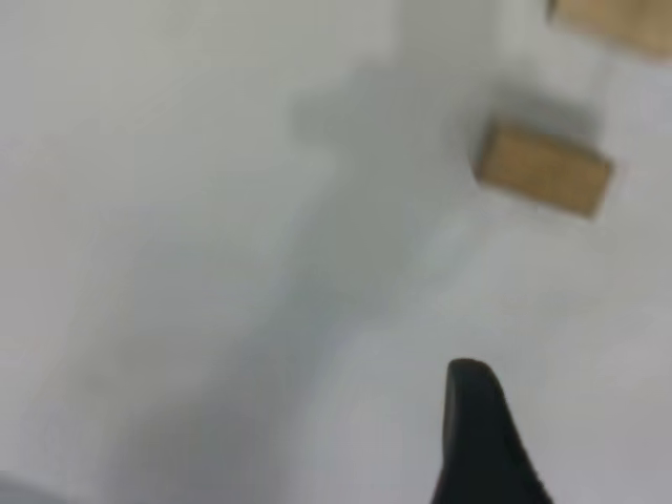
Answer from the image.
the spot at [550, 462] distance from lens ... 413 mm
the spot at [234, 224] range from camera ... 385 mm
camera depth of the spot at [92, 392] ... 435 mm
